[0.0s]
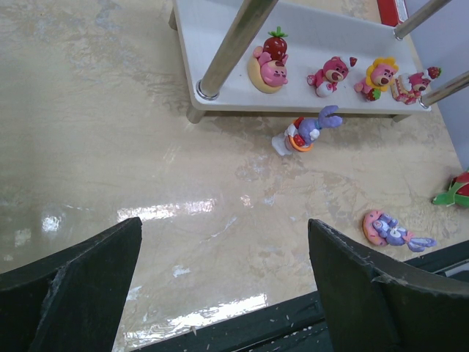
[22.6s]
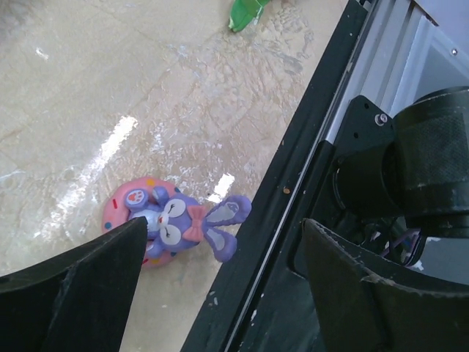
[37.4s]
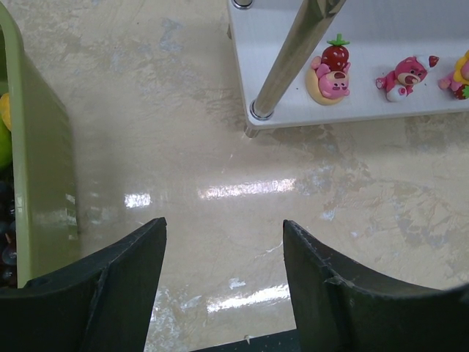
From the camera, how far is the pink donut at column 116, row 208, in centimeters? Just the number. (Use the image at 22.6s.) 18.8
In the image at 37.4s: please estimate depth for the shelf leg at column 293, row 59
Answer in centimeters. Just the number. 24.0
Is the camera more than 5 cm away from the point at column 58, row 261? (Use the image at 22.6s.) Yes.
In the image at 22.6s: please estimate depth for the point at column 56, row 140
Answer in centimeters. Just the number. 19.9
